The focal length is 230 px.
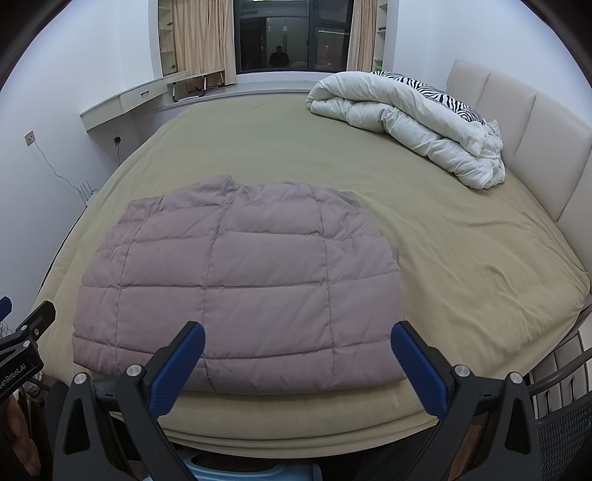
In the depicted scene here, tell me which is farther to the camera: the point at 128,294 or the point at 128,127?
the point at 128,127

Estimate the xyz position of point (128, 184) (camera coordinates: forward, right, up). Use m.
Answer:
(0.581, -0.567, 0.242)

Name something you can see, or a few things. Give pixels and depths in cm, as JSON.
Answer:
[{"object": "rumpled white duvet", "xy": [407, 121], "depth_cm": 71.8}]

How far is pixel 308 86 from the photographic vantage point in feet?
6.651

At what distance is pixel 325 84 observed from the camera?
868 mm

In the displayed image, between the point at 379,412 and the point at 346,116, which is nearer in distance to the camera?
the point at 379,412

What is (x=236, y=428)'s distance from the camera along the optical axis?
0.658ft

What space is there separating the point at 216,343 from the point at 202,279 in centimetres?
7.2

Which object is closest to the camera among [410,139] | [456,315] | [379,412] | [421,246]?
[379,412]

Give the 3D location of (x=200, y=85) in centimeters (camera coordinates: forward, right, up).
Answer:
(214.7, -126.3, 222.7)

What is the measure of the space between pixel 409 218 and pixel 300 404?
398mm

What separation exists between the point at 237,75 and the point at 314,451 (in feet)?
11.368

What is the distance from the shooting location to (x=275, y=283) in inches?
9.56

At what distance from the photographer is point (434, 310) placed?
287mm

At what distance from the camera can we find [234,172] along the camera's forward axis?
54.7cm

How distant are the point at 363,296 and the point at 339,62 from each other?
3.445 metres

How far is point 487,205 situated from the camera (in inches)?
20.96

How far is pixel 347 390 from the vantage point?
0.754 ft
